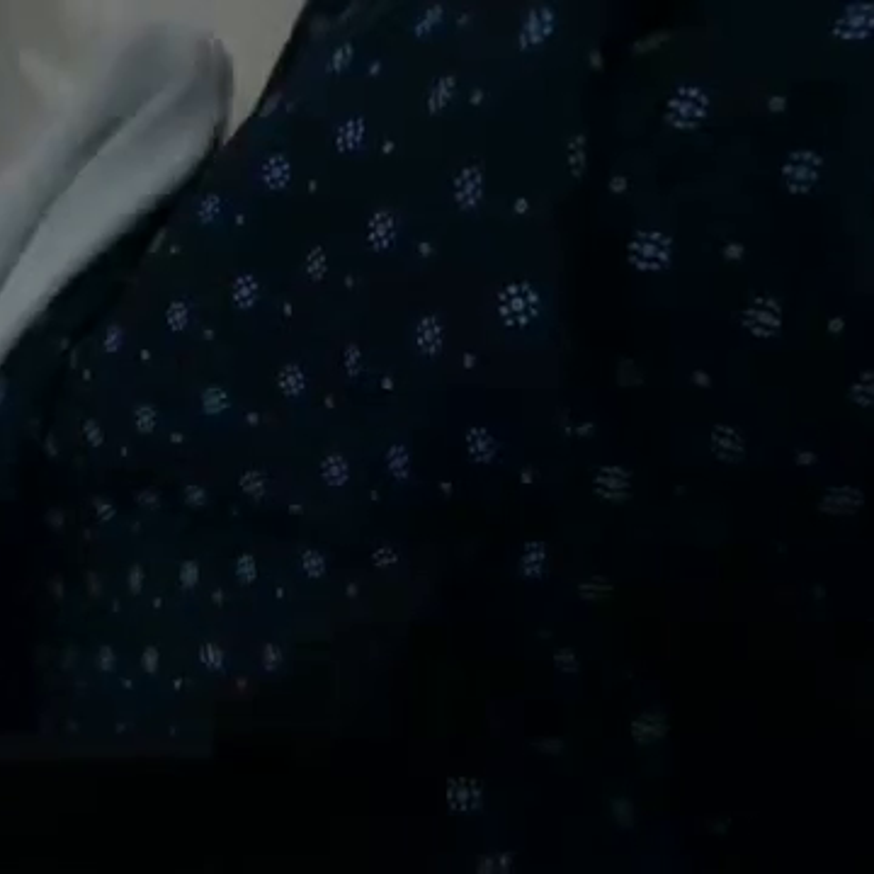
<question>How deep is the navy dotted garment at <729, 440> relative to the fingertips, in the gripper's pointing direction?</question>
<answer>0.015m</answer>
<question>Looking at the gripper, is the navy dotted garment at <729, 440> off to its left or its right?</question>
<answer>Right</answer>
